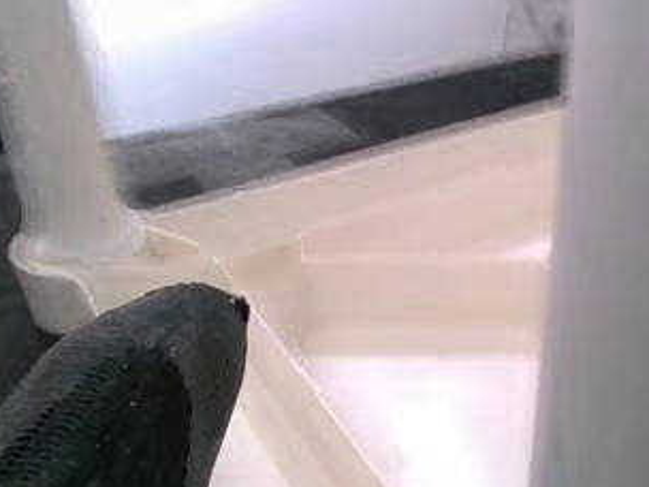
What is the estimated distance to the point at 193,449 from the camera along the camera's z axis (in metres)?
0.085

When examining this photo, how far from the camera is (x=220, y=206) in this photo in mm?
384

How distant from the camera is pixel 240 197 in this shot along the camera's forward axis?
388mm

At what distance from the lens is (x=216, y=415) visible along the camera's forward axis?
0.090m

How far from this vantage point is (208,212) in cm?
38.1

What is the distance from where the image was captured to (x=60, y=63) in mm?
324

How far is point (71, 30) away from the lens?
1.060 feet

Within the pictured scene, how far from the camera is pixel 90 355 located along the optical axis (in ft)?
0.259

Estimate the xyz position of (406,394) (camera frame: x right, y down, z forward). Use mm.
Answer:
(30, 54, 315)

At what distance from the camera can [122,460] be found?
74 millimetres
